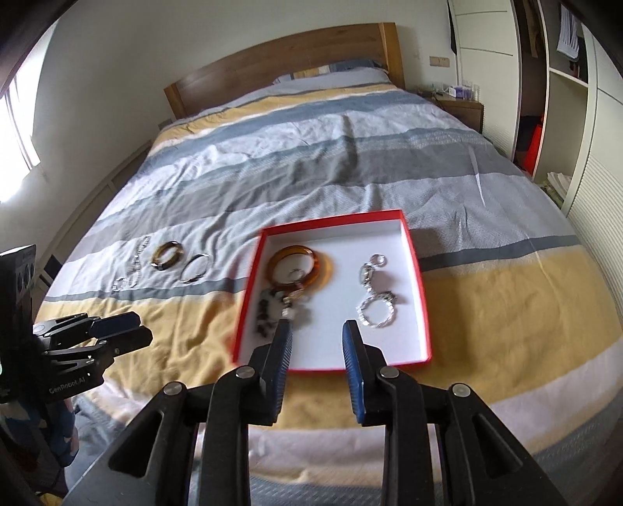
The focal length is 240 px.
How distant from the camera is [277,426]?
8.03 inches

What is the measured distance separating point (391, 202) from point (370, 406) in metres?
0.35

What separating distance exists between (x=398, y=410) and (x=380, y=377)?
1.8cm

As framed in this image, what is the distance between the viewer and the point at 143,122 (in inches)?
60.20

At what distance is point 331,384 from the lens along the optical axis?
0.742 ft

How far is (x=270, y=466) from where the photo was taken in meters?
0.17

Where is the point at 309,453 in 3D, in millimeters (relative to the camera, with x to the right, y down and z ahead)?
(-7, 178, 176)

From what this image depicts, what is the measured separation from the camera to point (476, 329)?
0.22m

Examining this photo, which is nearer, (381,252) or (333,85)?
(381,252)

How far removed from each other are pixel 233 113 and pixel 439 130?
4.011 feet

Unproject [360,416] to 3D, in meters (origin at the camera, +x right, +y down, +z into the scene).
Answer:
(0.015, 0.050, 0.067)

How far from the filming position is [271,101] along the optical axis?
45.60 inches

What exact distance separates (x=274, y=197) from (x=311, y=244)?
0.16 m

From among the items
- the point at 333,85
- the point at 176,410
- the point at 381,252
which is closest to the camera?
the point at 176,410

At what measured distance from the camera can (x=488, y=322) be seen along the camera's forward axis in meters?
0.21

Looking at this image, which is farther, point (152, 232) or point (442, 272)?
point (152, 232)

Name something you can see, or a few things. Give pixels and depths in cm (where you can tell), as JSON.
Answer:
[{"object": "amber bangle", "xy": [314, 265]}, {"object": "thin metal bangle", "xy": [196, 267]}, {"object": "tortoiseshell bangle", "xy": [168, 255]}, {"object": "silver chain bracelet", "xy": [377, 310]}, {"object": "red box", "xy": [418, 289], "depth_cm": 24.4}, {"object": "wooden headboard", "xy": [280, 58]}]

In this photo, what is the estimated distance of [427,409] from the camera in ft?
0.20
